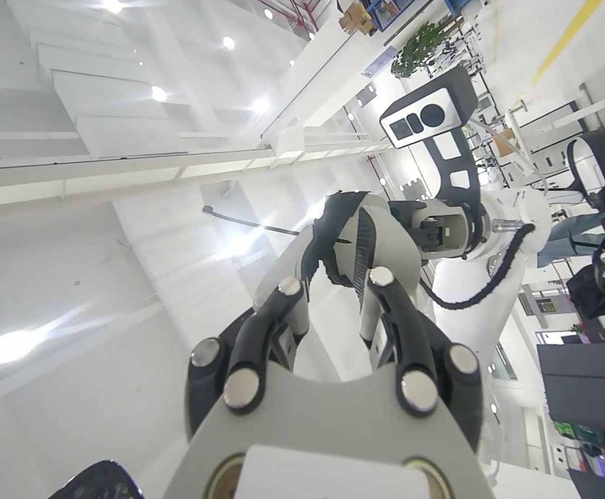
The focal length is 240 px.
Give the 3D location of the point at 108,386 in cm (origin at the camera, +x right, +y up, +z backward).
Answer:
(-265.1, -186.3, -389.4)

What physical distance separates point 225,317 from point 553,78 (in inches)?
242.26

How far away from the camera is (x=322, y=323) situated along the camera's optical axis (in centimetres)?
534.8

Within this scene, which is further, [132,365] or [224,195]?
[224,195]

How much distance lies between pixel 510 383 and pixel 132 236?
363.19 inches

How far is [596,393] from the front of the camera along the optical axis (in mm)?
2821

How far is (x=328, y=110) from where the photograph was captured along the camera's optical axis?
5.26 m

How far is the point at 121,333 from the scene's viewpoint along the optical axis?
4039 mm

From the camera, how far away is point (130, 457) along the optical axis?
3.98 meters

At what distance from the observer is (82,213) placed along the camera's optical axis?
399.5cm

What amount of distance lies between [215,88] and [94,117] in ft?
6.73

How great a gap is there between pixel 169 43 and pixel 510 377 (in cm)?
1070.5

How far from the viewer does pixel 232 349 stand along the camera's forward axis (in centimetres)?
8.0

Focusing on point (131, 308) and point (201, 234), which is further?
point (201, 234)

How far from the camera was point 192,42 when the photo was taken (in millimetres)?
4400

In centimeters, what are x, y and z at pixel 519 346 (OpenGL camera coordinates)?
(551.3, -244.2, -550.5)

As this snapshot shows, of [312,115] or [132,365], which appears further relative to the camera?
[312,115]

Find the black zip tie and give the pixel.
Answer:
[249,224]
